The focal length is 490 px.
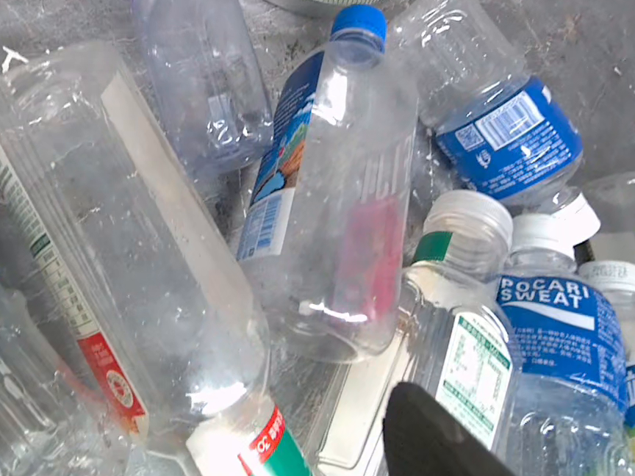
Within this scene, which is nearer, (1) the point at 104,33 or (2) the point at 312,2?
(1) the point at 104,33

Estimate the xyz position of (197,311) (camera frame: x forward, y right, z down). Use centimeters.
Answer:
(17.4, -4.2, 2.3)

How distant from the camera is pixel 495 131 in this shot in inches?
12.31

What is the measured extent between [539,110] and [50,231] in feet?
0.889

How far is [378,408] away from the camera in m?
0.268

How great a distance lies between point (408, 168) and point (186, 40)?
0.118m

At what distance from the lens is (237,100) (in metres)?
0.215

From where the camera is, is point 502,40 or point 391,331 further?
point 502,40

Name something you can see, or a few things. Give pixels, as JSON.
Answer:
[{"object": "clear bottle", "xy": [126, 255]}]

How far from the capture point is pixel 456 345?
23.9cm

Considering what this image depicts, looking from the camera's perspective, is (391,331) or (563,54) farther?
(563,54)

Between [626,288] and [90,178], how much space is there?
0.307 m

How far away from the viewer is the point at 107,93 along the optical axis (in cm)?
16.7

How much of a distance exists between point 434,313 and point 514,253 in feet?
0.307

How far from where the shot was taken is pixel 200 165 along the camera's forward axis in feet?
0.738

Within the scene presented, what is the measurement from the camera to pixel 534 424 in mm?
267

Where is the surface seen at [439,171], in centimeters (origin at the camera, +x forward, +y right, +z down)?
(35.5, 7.4, -4.4)

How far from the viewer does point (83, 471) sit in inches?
5.71
